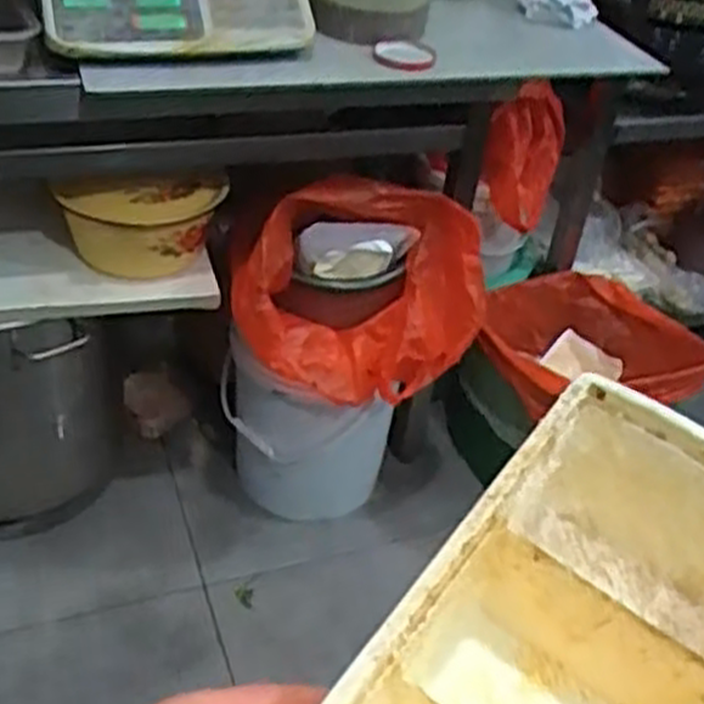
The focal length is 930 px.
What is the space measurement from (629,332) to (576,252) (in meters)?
0.175

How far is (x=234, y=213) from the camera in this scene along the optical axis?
1.362 meters

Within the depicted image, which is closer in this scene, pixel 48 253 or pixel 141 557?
pixel 48 253

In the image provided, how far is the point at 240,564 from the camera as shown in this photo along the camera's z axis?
1567 millimetres

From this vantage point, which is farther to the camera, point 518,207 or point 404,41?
point 518,207

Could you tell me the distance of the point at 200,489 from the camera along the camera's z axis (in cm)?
164.0

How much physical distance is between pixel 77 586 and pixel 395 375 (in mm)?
621

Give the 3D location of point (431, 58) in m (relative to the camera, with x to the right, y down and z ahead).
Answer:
(0.095, -0.353, 1.112)

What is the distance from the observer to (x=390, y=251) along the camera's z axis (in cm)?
132.3

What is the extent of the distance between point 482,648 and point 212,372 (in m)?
1.457

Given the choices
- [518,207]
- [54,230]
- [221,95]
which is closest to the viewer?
[221,95]

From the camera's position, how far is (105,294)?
127.3 centimetres

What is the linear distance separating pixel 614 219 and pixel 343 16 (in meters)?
0.779

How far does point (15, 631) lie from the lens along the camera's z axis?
4.670ft

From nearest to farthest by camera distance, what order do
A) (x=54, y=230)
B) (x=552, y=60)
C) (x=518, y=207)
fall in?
(x=552, y=60), (x=54, y=230), (x=518, y=207)

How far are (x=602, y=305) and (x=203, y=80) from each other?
35.13 inches

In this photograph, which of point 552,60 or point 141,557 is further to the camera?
point 141,557

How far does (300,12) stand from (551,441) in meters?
0.821

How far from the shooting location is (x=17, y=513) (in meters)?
1.554

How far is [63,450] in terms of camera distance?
1458mm

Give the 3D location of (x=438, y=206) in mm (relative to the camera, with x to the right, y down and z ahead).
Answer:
(122, -205, 1308)

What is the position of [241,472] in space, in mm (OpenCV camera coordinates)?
(-190, 206, 1618)

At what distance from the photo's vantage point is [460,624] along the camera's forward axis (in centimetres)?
36.2
